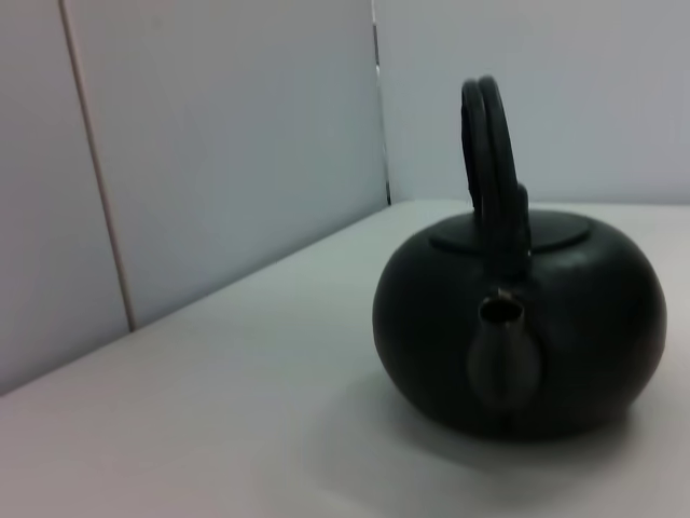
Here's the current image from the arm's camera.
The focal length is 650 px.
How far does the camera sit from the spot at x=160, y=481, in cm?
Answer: 30.0 cm
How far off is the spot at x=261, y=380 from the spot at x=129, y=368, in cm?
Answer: 9.6 cm
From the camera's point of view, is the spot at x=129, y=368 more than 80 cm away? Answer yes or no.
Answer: no
